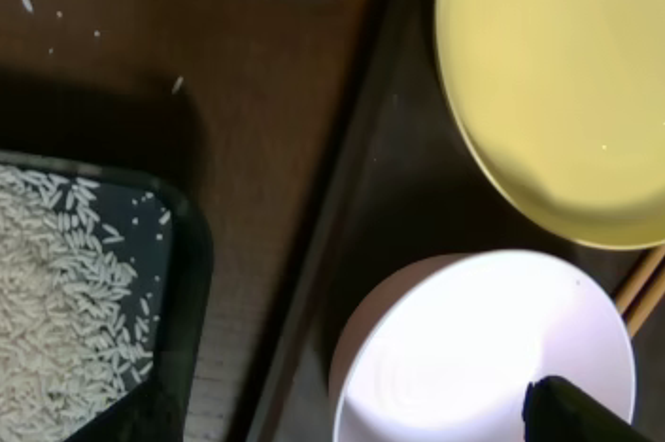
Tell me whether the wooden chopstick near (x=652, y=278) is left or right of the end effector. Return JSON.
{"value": "right"}
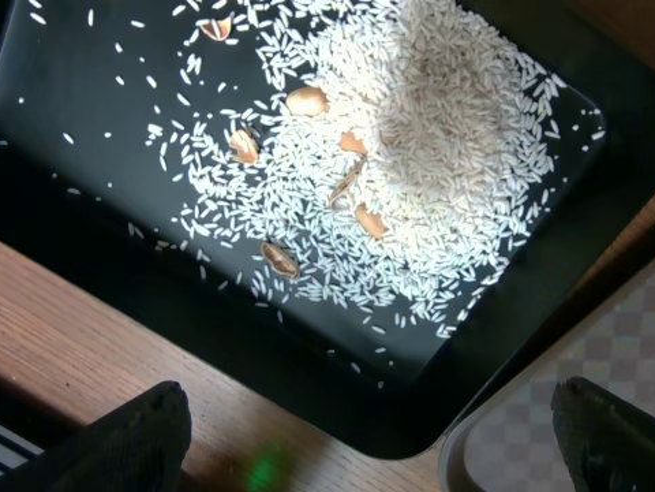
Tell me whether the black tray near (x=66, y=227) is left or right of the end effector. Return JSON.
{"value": "left"}
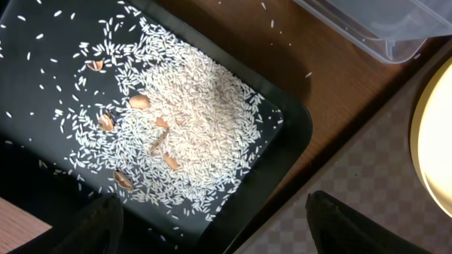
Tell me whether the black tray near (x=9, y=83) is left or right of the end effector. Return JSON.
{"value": "left"}
